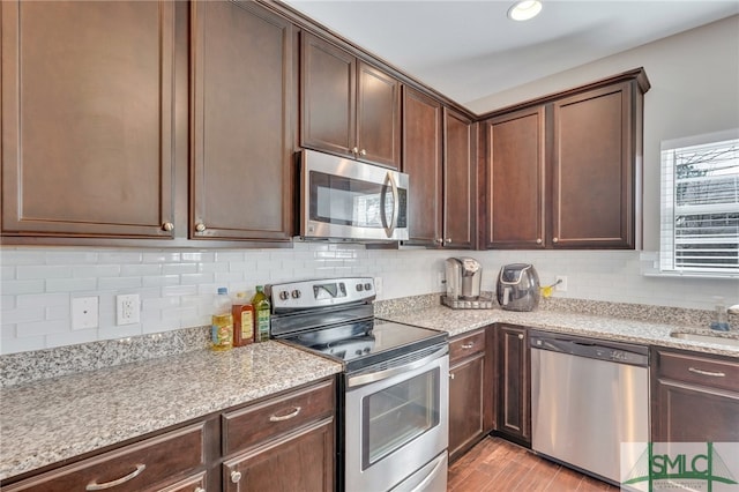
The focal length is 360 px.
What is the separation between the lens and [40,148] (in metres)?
1.02

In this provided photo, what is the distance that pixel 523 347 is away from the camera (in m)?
2.41

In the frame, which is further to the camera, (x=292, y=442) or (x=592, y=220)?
(x=592, y=220)

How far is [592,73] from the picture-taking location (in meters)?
2.63

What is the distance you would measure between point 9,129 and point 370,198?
1.37 metres

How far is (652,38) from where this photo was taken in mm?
2348

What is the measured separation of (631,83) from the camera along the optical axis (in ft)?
7.27

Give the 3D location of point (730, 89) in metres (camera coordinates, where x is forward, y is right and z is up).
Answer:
(2.13, 2.13, 0.92)

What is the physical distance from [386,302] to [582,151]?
5.47 ft

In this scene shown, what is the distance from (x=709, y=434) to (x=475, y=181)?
1992mm

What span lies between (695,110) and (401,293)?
220cm

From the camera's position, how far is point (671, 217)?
2322 mm

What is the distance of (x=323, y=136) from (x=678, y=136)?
2246 mm

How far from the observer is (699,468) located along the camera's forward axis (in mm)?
1822

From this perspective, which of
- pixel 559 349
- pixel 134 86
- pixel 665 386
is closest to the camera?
pixel 134 86

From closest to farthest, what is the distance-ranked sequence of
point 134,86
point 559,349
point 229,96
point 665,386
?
point 134,86, point 229,96, point 665,386, point 559,349

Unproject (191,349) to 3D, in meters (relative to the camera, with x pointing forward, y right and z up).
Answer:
(1.62, -0.80, -0.46)

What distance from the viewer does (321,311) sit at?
2053 mm

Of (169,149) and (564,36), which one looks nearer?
(169,149)

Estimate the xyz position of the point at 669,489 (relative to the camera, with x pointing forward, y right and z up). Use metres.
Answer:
(1.92, 1.59, -1.29)

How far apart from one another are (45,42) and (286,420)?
140cm

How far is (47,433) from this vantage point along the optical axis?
0.91 meters

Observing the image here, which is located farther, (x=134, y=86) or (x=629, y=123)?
(x=629, y=123)
